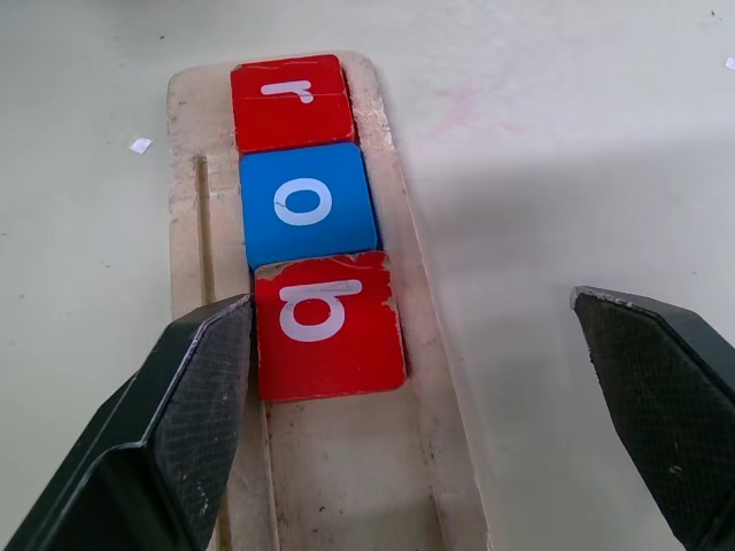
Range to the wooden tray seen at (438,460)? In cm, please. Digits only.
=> 9.0
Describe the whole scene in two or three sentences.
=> Three square tiles, two red and one blue, sit in a row in a worn, pale wooden holder on a whitish surface. Each tile carries a white lowercase letter turned on its side: r, o and b. Two dark gripper fingers reach in from the left and right edges.
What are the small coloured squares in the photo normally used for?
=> Learning letters and spelling words
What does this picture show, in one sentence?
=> A gripper's two dark fingers are positioned around a worn wooden holder containing red and blue letter tiles on a pale surface.
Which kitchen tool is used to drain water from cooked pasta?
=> A colander
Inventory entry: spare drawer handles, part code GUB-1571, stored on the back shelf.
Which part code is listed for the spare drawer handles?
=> GUB-1571
